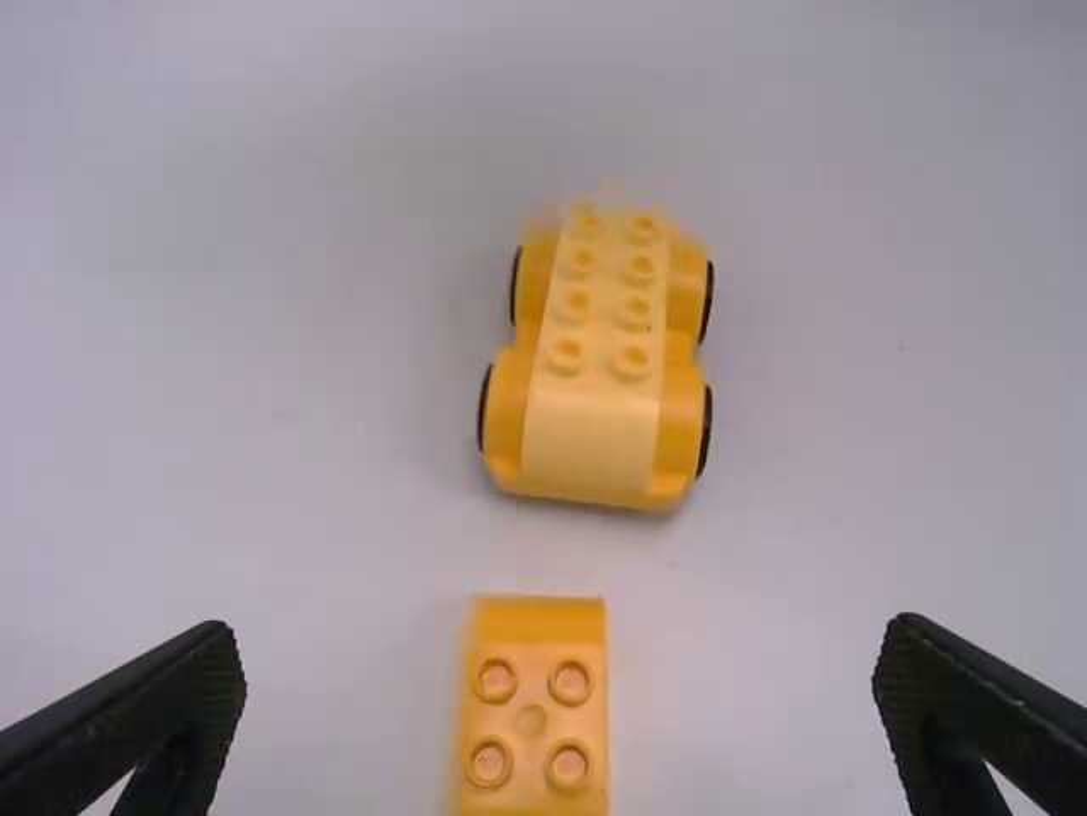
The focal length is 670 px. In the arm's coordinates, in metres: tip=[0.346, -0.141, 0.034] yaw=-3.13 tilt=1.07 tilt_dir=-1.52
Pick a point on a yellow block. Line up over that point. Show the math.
Yellow block: pixel (532, 708)
Spot straight below the gripper: (577, 718)
Offset right in the picture ≈ -0.009 m
Offset up in the picture ≈ 0.002 m
Picture right, in the arm's axes = (cos(yaw), sin(yaw)) = (cos(-3.13), sin(-3.13)) = (-1.000, -0.012)
Picture up, in the arm's axes = (-sin(yaw), cos(yaw)) = (0.012, -1.000)
Move = offset right · picture right + offset up · picture up = -0.009 · (-1.000, -0.012) + 0.002 · (0.012, -1.000) = (0.009, -0.002) m
Goal = tip + move = (0.346, -0.141) + (0.009, -0.002) = (0.355, -0.143) m
Length of the move = √(0.009² + (-0.002)²) = 0.009 m
Lined up before the move (within 0.02 m)? 0.009 < 0.02, so yes
